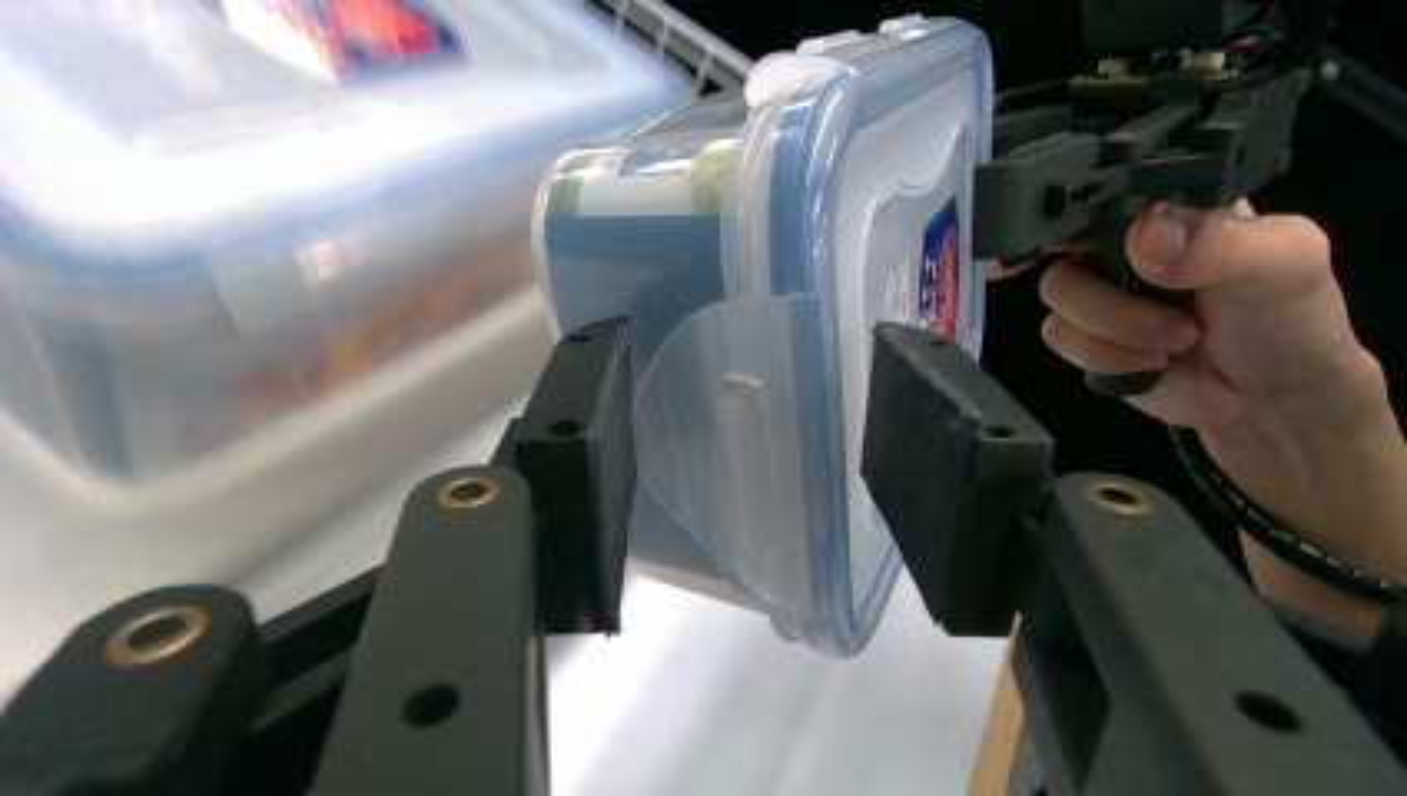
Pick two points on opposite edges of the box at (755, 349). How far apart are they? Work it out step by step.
Real size ≈ 10.3 cm
Opposite edges: (744, 604), (769, 57)
Apparent size = sqrt((769 - 744)^2 + (604 - 57)^2) = 548 px
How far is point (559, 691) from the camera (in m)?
0.359
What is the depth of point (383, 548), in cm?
35.7
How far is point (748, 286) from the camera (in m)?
0.108
